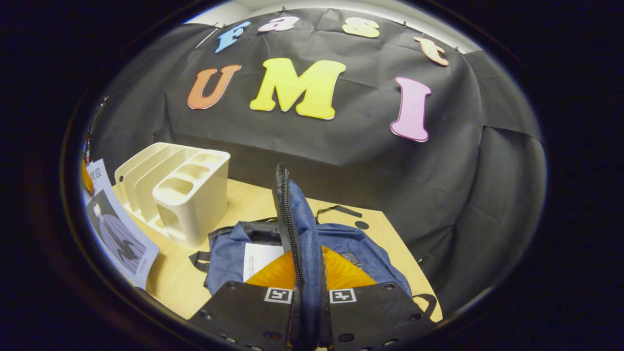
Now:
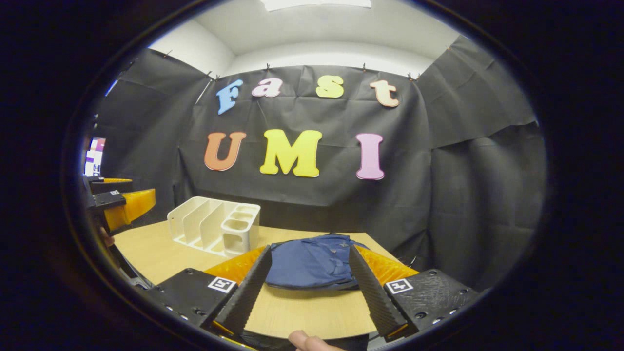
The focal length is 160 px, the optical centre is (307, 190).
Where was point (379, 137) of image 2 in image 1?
[426, 89]
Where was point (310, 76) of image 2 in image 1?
[336, 16]
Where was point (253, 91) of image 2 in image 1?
[261, 28]
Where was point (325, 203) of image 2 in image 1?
[337, 160]
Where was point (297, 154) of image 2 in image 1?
[305, 87]
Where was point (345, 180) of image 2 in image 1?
[372, 131]
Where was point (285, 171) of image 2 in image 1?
[285, 108]
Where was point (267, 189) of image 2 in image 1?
[256, 131]
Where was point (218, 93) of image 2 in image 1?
[220, 36]
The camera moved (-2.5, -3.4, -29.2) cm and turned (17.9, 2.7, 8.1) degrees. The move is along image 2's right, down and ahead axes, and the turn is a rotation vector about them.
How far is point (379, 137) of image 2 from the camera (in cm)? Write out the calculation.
Match in image 1: (426, 89)
Lens distortion: too large to triangulate
Depth by eye ≈ 82.2 cm
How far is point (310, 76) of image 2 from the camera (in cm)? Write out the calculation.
Match in image 1: (336, 16)
Lens distortion: too large to triangulate
Depth by eye ≈ 91.8 cm
